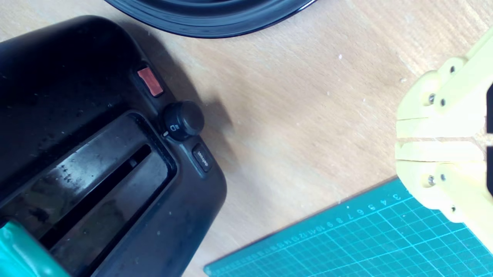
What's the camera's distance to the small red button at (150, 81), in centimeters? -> ~25.9 cm
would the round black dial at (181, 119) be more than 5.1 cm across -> nope
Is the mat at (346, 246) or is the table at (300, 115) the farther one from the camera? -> the mat
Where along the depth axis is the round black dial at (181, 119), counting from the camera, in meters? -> ~0.256 m
